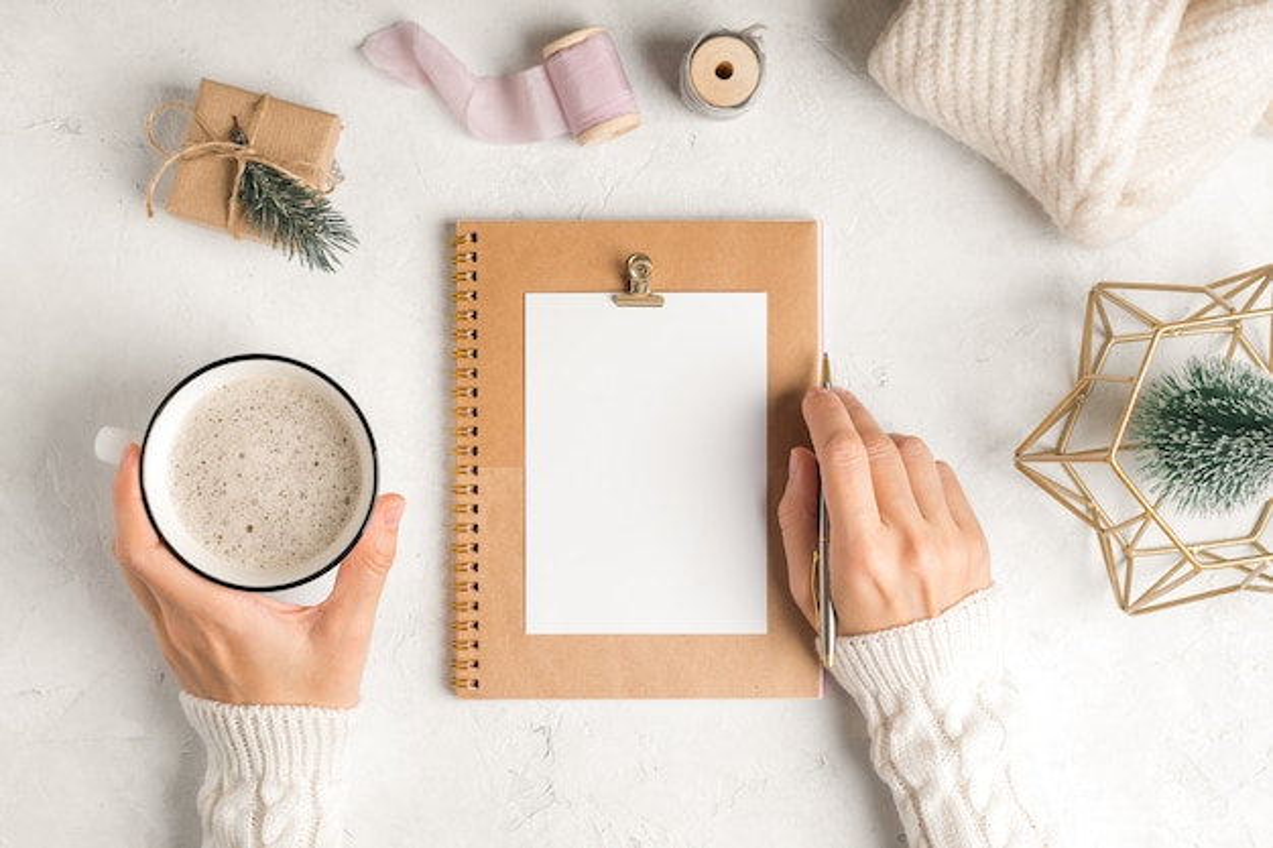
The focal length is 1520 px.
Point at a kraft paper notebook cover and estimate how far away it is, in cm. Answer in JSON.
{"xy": [631, 460], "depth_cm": 67.1}
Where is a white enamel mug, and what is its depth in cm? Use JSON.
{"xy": [255, 444], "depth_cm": 62.2}
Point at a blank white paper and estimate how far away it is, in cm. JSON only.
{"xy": [647, 464], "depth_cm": 67.1}
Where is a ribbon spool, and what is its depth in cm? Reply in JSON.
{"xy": [519, 96], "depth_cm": 66.4}
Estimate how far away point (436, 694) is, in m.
0.677
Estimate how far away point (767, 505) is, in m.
0.672
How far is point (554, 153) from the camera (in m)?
0.675
